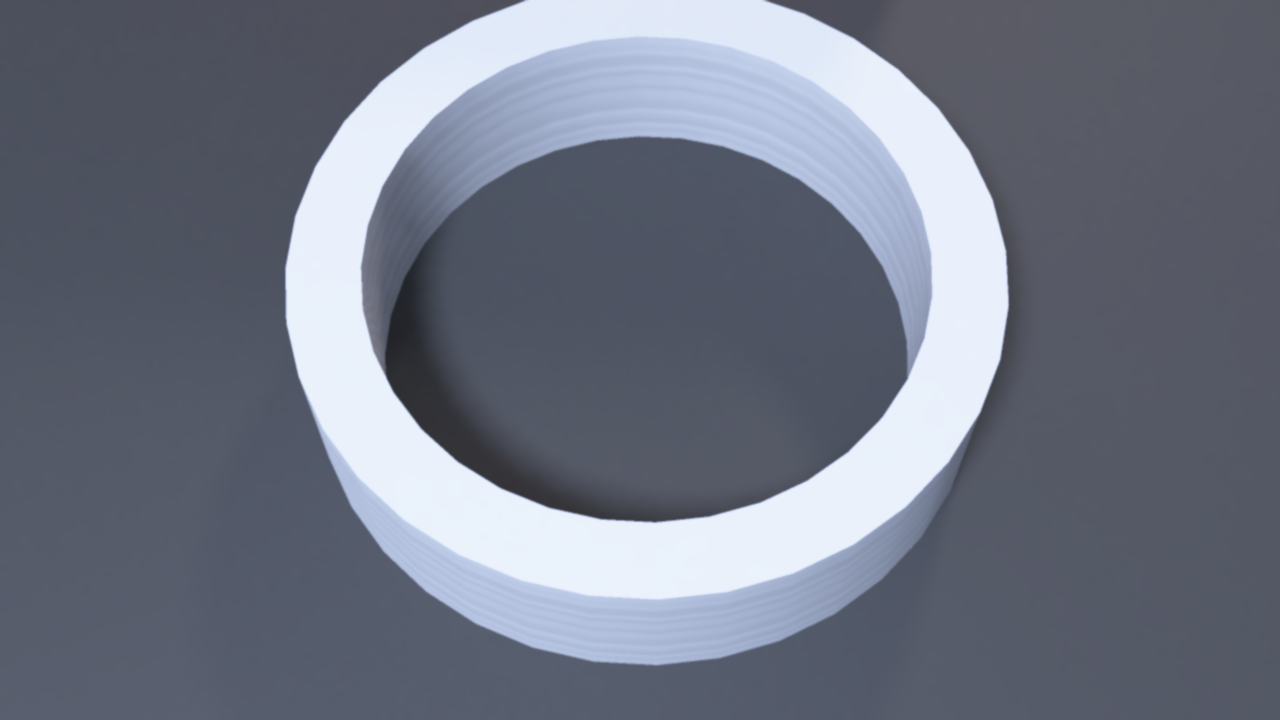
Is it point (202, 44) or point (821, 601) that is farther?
point (202, 44)

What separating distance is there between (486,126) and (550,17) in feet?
0.060

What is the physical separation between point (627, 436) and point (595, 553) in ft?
0.121

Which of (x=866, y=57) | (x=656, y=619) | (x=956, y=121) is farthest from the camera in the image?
(x=956, y=121)

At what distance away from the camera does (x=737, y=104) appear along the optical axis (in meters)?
0.255

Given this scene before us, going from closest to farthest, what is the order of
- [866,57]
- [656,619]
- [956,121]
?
[656,619] < [866,57] < [956,121]

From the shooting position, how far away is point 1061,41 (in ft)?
0.902

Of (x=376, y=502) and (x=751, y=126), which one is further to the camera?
(x=751, y=126)

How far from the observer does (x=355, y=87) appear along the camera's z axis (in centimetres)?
27.1

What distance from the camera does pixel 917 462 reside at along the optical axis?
0.212 meters

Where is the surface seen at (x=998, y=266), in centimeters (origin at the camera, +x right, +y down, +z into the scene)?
(4.8, -1.2, 22.6)

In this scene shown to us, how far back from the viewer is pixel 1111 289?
25.2cm

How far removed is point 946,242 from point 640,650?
6.8 cm

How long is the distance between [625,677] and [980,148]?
10.1cm

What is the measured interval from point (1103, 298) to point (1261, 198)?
0.032 m

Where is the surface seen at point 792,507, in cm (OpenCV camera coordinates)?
(1.9, 1.8, 20.9)

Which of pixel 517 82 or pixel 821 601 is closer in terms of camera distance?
pixel 821 601

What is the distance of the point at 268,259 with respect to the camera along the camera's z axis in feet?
0.837

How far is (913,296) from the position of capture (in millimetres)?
241

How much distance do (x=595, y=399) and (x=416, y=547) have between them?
1.58 inches

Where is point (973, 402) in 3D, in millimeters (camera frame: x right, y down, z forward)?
(42, 5, 216)

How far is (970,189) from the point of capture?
23.2cm

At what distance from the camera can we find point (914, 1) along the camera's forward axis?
0.279m
